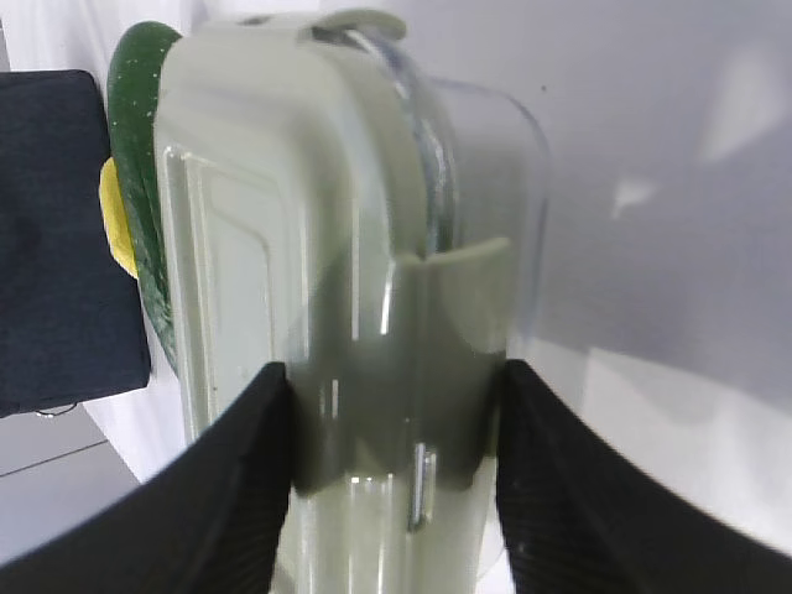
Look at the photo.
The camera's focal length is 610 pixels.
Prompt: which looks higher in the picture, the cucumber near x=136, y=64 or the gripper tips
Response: The cucumber near x=136, y=64.

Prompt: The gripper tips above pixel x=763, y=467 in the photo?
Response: Yes.

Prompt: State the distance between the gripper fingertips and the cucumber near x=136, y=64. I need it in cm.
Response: 20.2 cm.

